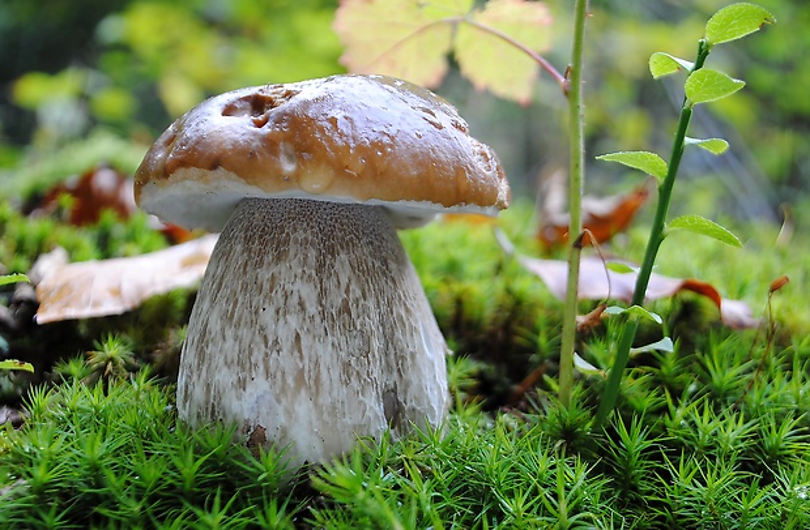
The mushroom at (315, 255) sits 0.254 m from the camera.
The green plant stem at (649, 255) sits 0.223 m from the camera.
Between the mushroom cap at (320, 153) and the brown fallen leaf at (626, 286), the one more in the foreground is the mushroom cap.
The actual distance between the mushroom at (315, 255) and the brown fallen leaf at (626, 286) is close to 0.140 m.
